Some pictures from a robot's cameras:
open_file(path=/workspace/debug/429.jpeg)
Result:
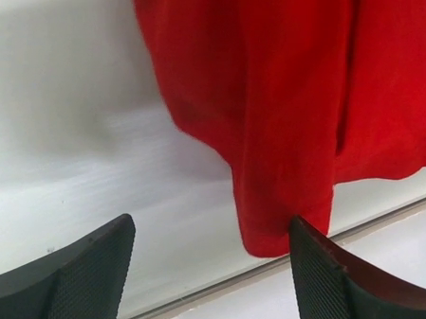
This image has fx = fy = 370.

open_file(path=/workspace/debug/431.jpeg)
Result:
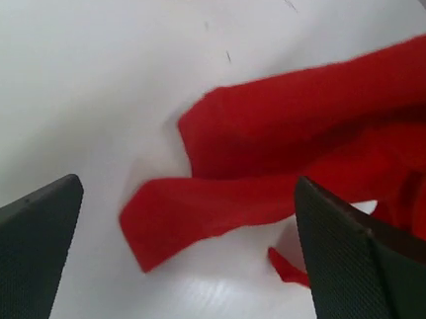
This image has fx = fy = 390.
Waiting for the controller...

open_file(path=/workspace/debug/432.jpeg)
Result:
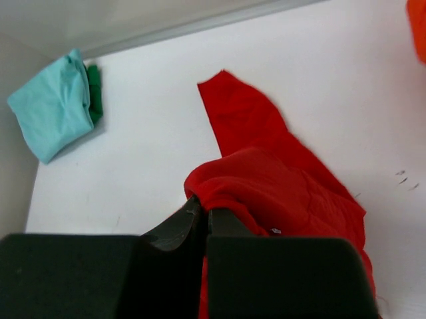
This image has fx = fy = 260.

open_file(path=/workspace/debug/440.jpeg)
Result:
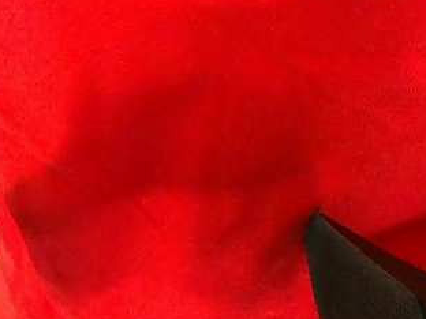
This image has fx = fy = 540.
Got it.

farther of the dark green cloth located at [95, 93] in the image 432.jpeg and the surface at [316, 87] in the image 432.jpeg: The dark green cloth located at [95, 93] in the image 432.jpeg
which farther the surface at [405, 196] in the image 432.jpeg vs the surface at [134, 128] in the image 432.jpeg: The surface at [134, 128] in the image 432.jpeg
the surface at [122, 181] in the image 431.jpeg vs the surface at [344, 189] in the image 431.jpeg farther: The surface at [122, 181] in the image 431.jpeg
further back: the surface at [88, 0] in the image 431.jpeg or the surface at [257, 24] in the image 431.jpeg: The surface at [257, 24] in the image 431.jpeg
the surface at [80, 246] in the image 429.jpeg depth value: 10 cm
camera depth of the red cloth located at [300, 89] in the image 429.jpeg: 14 cm
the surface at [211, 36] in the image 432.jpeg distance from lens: 52 cm
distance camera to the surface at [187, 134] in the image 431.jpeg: 31 cm
